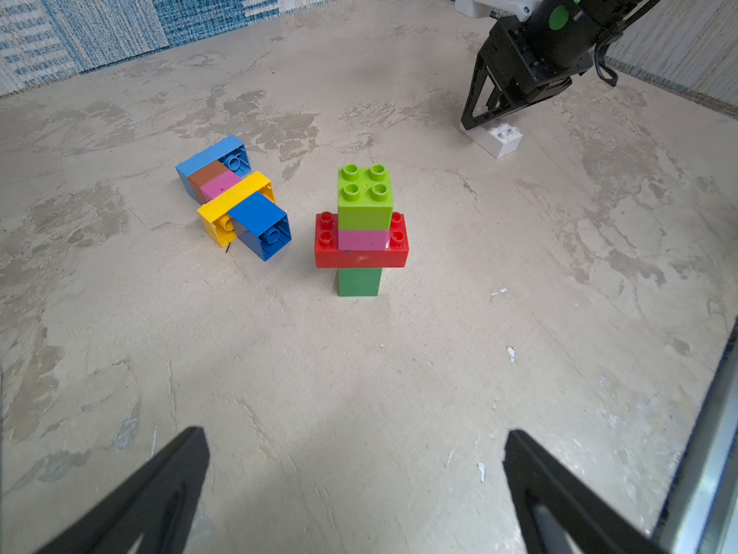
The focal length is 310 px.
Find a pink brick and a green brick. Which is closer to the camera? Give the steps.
Pink brick: pixel (227, 179), depth ≈ 27.0 cm
Green brick: pixel (362, 183), depth ≈ 17.6 cm
Compare the depths: 17.6 < 27.0
Closer: green brick
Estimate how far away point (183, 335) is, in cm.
22.6
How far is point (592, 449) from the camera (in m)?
0.196
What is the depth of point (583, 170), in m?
0.347
